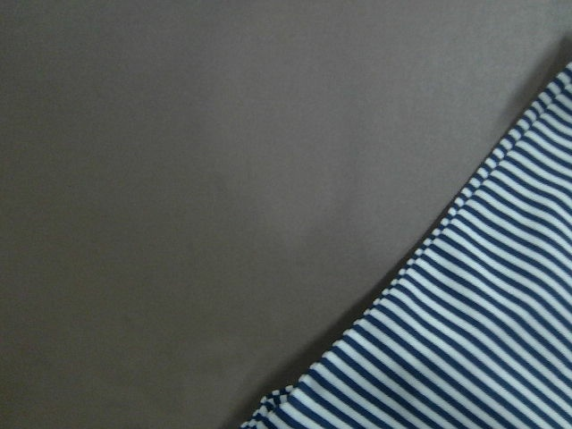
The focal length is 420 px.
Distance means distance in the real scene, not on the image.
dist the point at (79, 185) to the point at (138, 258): 39 millimetres
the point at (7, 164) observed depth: 169 millimetres
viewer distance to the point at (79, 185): 172 millimetres
